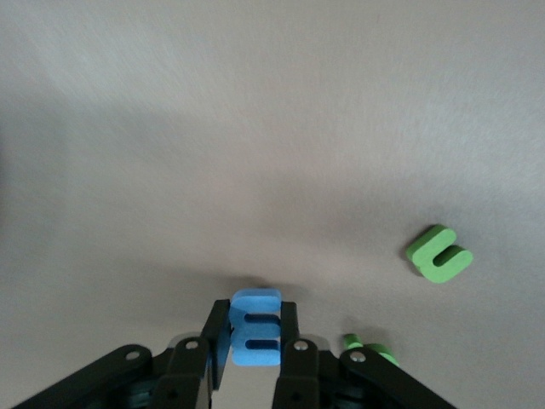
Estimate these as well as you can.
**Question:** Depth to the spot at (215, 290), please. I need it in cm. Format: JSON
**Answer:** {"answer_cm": 17.2}

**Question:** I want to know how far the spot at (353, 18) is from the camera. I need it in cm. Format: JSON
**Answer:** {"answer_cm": 14.6}

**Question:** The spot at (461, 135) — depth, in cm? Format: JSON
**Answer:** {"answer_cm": 15.6}

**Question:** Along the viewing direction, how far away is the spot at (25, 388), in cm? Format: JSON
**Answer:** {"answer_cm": 18.4}

